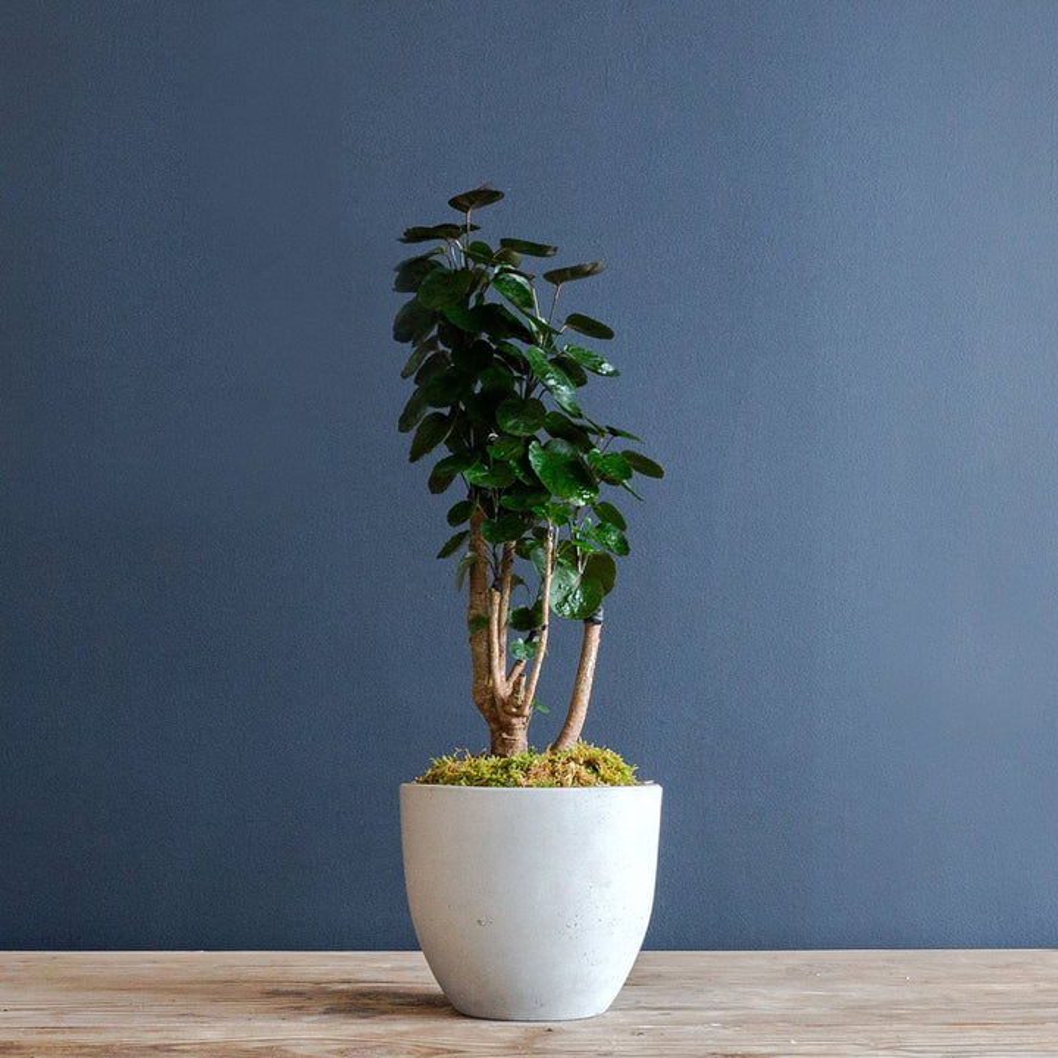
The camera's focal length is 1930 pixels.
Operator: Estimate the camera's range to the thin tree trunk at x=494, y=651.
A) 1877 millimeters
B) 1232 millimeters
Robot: A
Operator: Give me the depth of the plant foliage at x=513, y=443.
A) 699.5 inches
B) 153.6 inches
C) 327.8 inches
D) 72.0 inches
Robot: D
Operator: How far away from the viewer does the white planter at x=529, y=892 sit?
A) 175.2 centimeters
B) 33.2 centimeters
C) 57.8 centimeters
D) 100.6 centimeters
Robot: A
